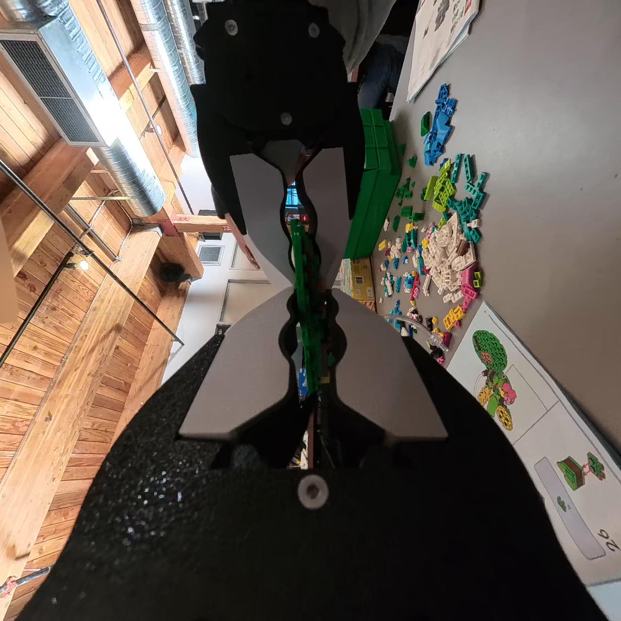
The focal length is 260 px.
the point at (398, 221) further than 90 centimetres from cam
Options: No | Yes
No

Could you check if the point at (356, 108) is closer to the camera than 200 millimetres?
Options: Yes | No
Yes

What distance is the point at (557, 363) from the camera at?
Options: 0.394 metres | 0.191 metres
0.191 metres

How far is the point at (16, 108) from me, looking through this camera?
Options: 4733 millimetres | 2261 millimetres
2261 millimetres

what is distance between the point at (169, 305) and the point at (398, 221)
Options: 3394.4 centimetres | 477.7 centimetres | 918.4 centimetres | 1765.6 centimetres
477.7 centimetres

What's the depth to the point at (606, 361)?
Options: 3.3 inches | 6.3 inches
6.3 inches

